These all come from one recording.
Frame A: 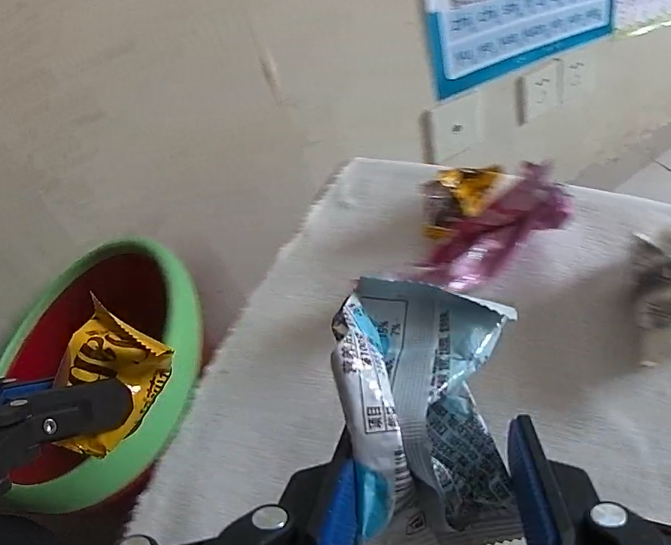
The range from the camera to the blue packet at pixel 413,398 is 4.4 inches.
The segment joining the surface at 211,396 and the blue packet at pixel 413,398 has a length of 8.4 inches.
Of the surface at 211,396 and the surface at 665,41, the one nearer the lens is the surface at 211,396.
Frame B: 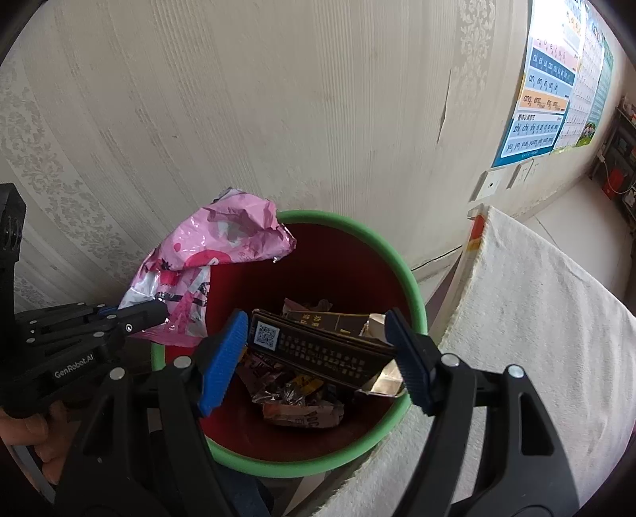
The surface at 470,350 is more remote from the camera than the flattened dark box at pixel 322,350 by 2.8 inches.
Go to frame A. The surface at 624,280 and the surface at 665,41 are 32.2 inches apart.
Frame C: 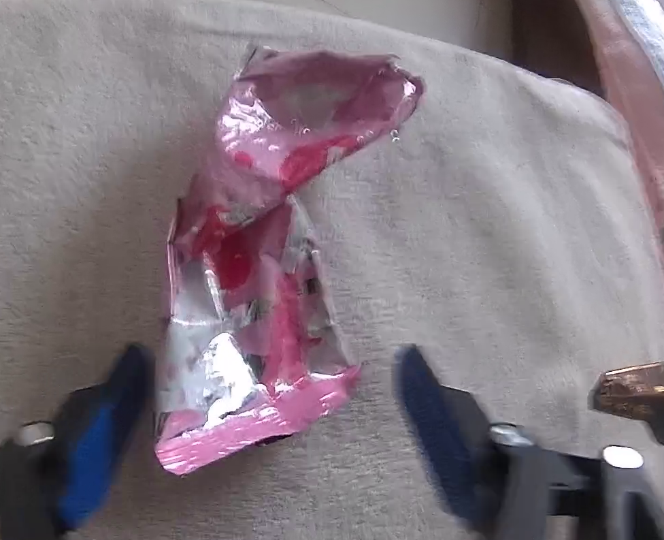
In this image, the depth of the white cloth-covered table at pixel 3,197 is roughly 4.1 inches.
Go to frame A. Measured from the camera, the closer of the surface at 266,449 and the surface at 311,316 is the surface at 266,449.
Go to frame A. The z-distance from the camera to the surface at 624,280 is 10.2 inches.
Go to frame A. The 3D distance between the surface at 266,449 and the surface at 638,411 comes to 8.5 inches.
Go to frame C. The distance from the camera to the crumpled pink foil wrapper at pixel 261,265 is 4.7 inches.
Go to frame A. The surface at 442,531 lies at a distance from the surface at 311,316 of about 8.5 inches.
